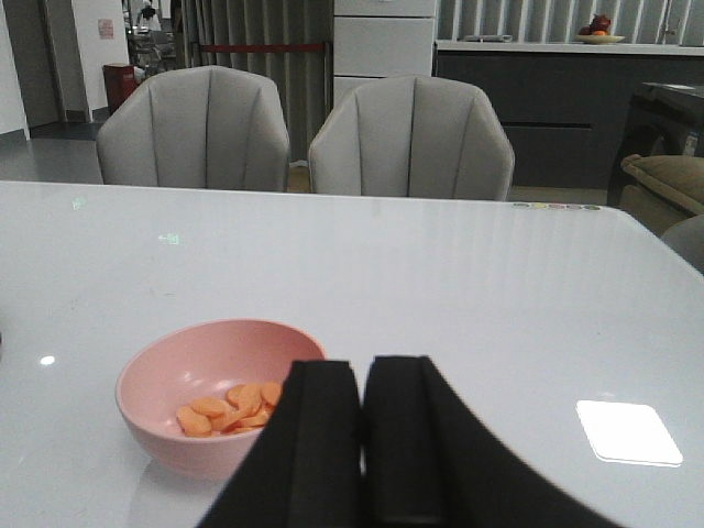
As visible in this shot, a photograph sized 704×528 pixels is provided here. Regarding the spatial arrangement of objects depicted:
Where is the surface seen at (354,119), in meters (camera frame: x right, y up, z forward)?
(0.014, 0.322, 1.322)

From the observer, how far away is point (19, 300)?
1.849 feet

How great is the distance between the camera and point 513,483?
77mm

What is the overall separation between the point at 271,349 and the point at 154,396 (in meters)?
0.088

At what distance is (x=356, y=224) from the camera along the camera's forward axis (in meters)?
0.795

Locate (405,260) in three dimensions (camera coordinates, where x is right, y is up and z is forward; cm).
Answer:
(7.1, -1.1, 68.1)

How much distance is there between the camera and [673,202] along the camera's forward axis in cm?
138.4

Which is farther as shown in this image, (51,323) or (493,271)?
(493,271)

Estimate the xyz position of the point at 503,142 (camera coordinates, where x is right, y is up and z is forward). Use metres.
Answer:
(0.348, 0.246, 1.226)

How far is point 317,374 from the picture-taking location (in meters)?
0.109

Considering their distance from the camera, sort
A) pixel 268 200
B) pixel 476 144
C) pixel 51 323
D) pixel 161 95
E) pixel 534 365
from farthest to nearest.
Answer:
1. pixel 161 95
2. pixel 476 144
3. pixel 268 200
4. pixel 51 323
5. pixel 534 365

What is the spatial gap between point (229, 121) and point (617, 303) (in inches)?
42.38

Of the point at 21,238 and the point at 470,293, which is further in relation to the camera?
the point at 21,238

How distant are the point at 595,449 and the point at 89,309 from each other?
0.472 meters

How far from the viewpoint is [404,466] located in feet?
0.289

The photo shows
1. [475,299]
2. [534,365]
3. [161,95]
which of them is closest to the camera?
[534,365]

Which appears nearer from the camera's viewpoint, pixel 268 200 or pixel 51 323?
pixel 51 323

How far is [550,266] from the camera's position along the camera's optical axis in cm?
66.9

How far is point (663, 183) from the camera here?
1454mm

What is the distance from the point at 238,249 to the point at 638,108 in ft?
6.274

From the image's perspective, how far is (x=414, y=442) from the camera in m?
0.093

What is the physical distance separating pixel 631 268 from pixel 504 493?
26.72 inches

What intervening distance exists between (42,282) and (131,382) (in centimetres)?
31.6
